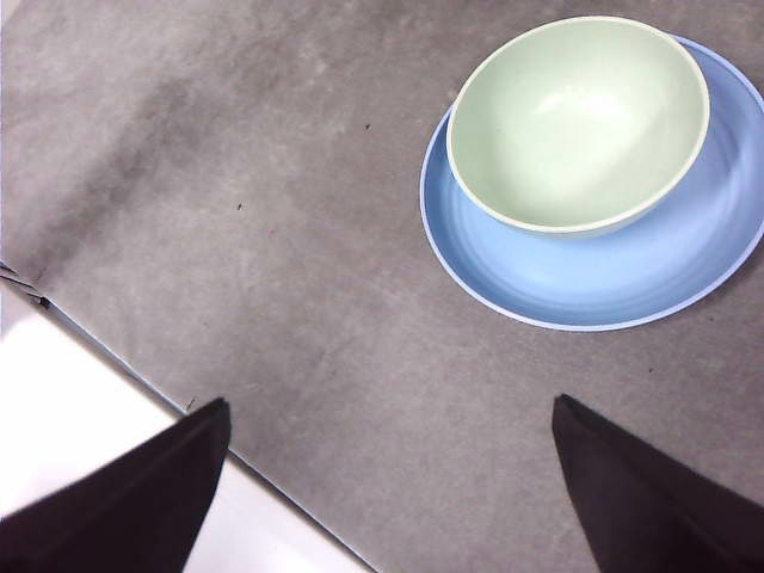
* **hand-frame displacement to the bowl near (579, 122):** 4.8 in to the right, 1.7 in up, 10.3 in forward
* **Euclidean distance to the blue plate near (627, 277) from fingertips:** 9.4 in
